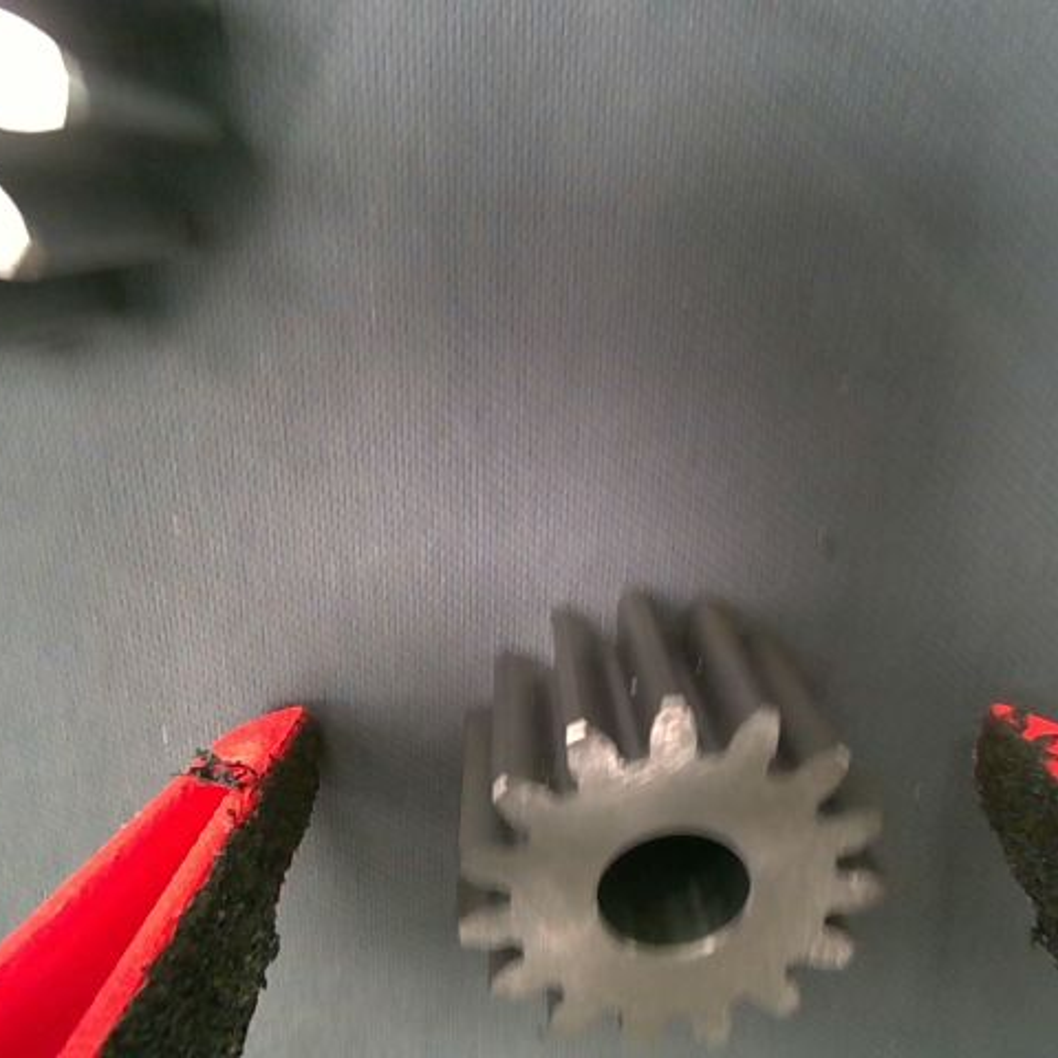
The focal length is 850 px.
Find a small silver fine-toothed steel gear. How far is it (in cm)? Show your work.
Location: (589, 821)
Endpoints: (461, 805), (877, 831)
Span in the image = sqrt((877 - 461)^2 + (831 - 805)^2) = 417 px
Physical span ≈ 4.0 cm
Distance from the camera = focal length * physical span / span in the image = 850 * 4.0 / 417 = 8.2 cm
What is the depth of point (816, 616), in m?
0.10
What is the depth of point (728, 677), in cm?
8.4
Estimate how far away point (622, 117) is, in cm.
8.0
